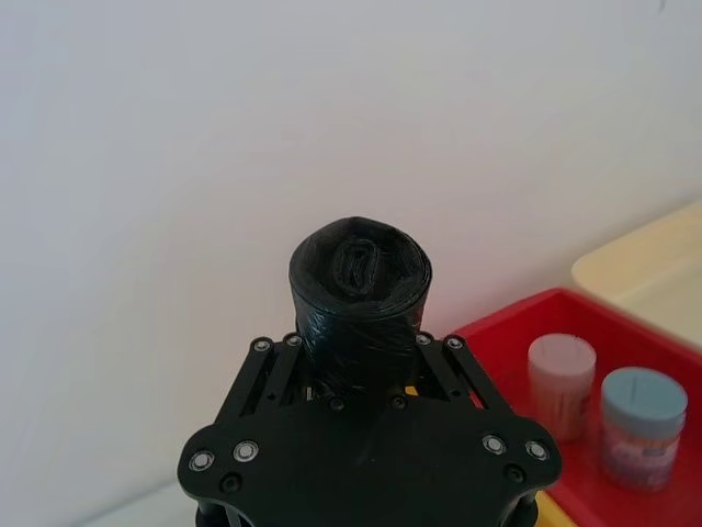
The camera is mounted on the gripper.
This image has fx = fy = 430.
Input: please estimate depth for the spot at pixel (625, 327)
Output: ~0.381 m
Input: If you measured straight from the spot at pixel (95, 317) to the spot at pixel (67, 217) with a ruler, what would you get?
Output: ~0.084 m
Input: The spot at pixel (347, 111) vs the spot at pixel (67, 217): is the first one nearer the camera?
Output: nope
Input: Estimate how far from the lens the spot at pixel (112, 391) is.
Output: ~0.378 m
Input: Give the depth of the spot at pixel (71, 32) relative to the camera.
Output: ~0.283 m
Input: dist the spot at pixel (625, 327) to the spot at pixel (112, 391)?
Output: ~0.458 m
